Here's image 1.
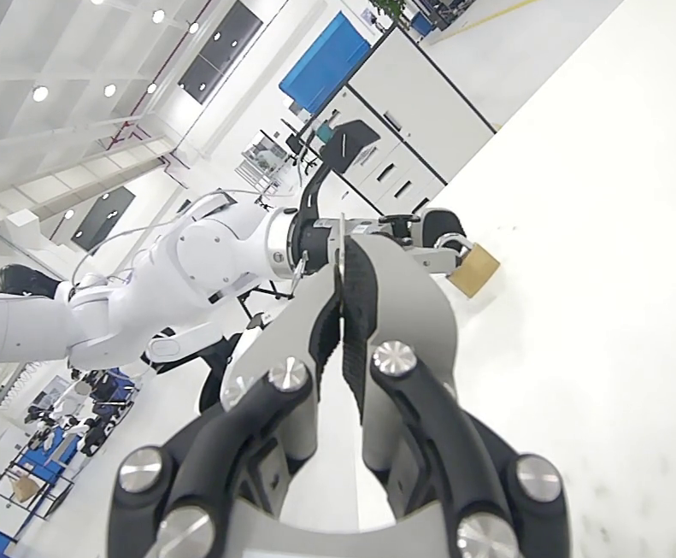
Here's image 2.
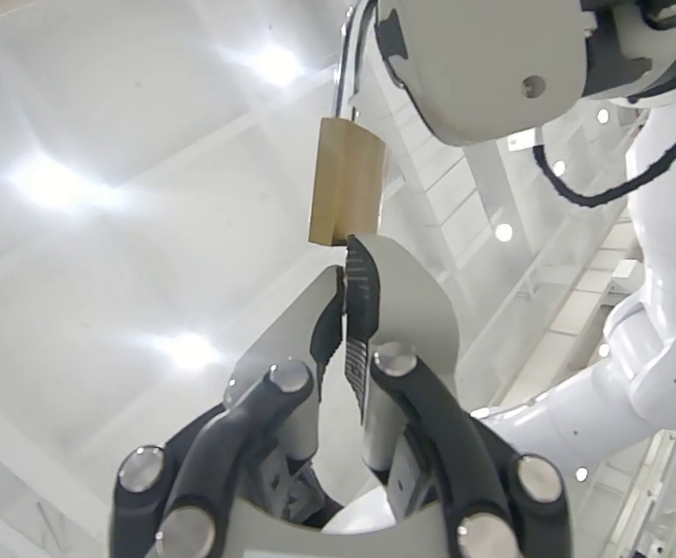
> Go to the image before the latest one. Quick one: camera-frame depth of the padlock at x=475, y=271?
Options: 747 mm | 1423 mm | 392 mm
392 mm
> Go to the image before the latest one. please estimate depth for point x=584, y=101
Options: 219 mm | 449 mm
449 mm
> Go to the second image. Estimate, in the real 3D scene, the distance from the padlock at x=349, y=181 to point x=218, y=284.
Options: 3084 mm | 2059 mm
3084 mm
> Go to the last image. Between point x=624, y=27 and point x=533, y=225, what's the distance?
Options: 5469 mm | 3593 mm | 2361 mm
5469 mm
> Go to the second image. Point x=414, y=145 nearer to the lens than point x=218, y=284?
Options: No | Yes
No
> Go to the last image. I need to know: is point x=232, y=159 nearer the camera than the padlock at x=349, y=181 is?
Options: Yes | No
No
